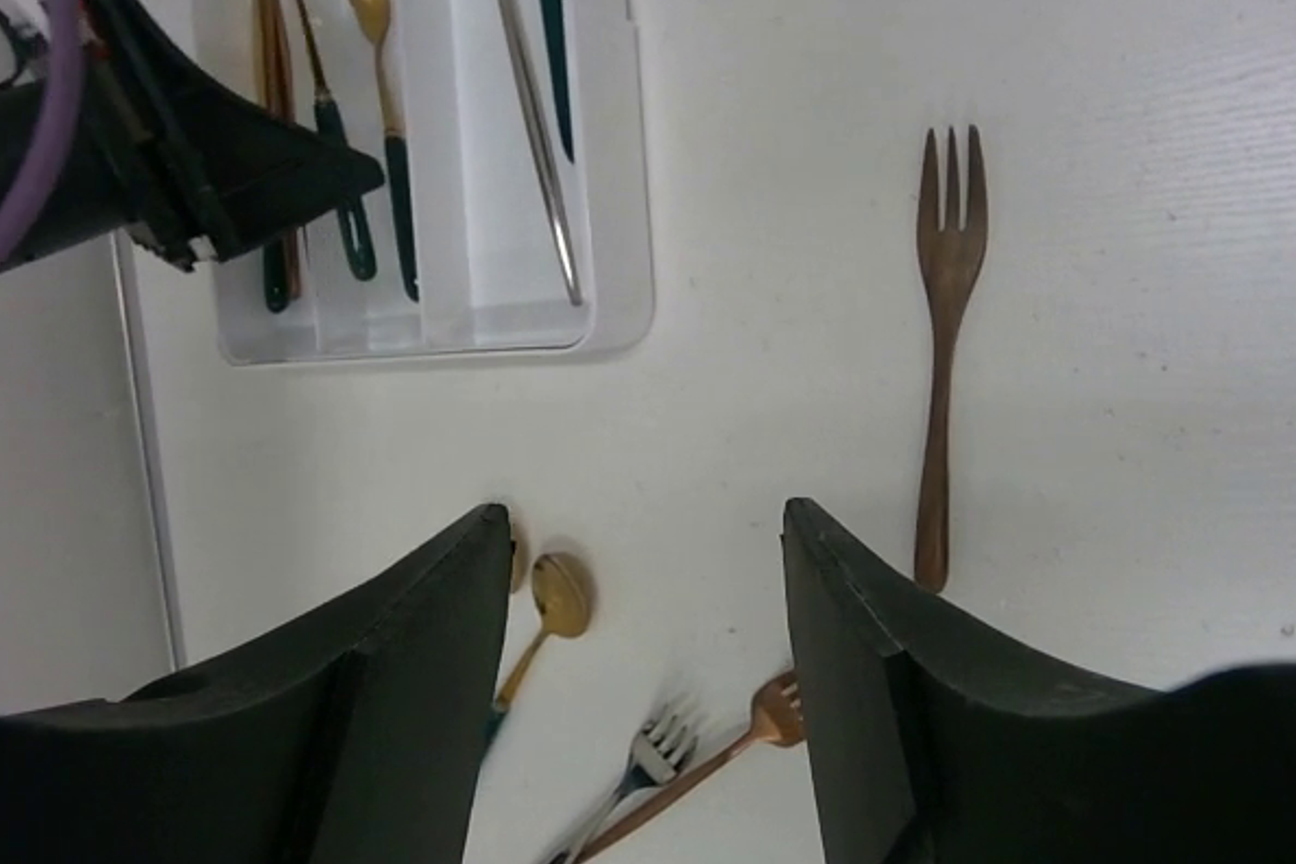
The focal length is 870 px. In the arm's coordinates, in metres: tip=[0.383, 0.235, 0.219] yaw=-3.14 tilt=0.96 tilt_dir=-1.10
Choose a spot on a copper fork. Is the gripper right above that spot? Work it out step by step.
Copper fork: pixel (941, 369)
Where the gripper would land: (951, 432)
Offset right in the image ≈ -0.004 m
Offset up in the image ≈ 0.022 m
Image right, in the arm's axes = (cos(yaw), sin(yaw)) = (cos(-3.14), sin(-3.14)) = (-1.000, -0.002)
Image up, in the arm's axes = (-sin(yaw), cos(yaw)) = (0.002, -1.000)
Move = offset right · image right + offset up · image up = -0.004 · (-1.000, -0.002) + 0.022 · (0.002, -1.000) = (0.004, -0.022) m
Goal = tip + move = (0.383, 0.235) + (0.004, -0.022) = (0.387, 0.213) m
Distance to move = √(0.004² + (-0.022)²) = 0.022 m
Lined up (within 0.02 m)? 0.022 ≥ 0.02, so no
